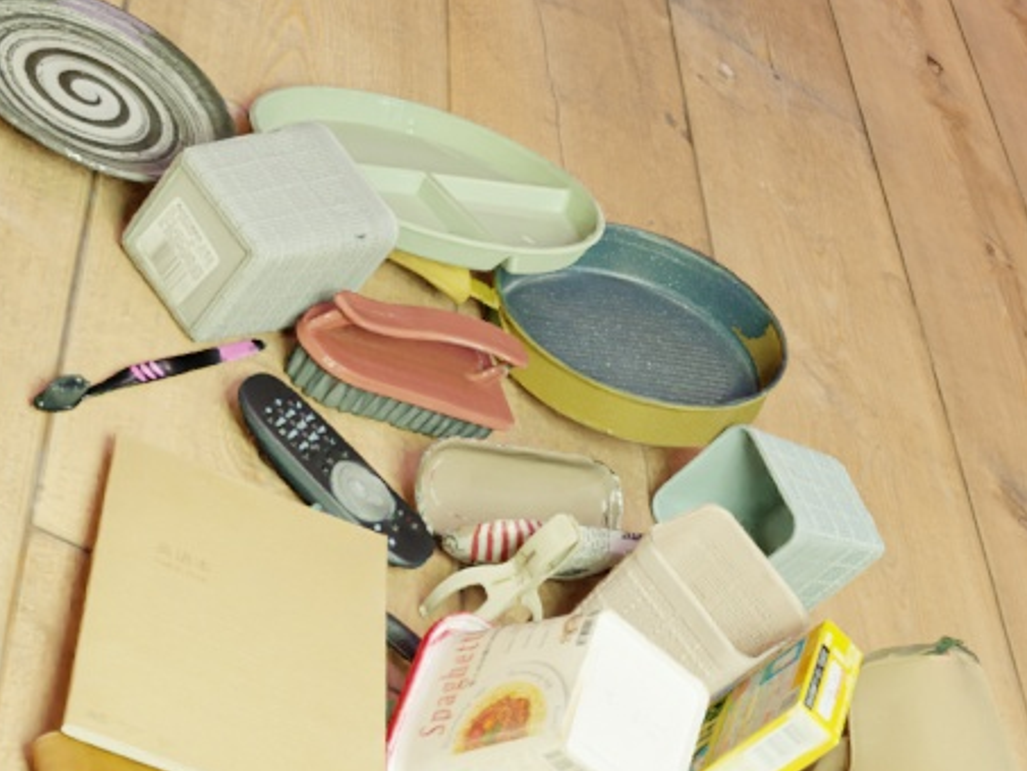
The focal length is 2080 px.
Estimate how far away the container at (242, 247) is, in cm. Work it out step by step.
Opposite edges: (156, 297), (351, 155)
Actual size parallel to the image plane: about 13.3 cm
Apparent size = sqrt((351 - 156)^2 + (297 - 155)^2) = 241 px
Distance = focal length * actual size / apparent size = 2080 * 13.3 / 241 = 114.8 cm
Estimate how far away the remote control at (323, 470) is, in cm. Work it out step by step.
Opposite edges: (239, 383), (418, 567)
Actual size parallel to the image plane: about 13.7 cm
Apparent size = sqrt((418 - 239)^2 + (567 - 383)^2) = 257 px
Distance = focal length * actual size / apparent size = 2080 * 13.7 / 257 = 110.9 cm
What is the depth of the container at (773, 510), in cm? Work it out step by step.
Opposite edges: (691, 459), (872, 566)
Actual size parallel to the image plane: about 13.3 cm
Apparent size = sqrt((872 - 691)^2 + (566 - 459)^2) = 210 px
Distance = focal length * actual size / apparent size = 2080 * 13.3 / 210 = 131.7 cm
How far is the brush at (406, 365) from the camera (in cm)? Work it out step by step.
Opposite edges: (286, 370), (514, 414)
Actual size parallel to the image plane: about 13.2 cm
Apparent size = sqrt((514 - 286)^2 + (414 - 370)^2) = 232 px
Distance = focal length * actual size / apparent size = 2080 * 13.2 / 232 = 118.3 cm
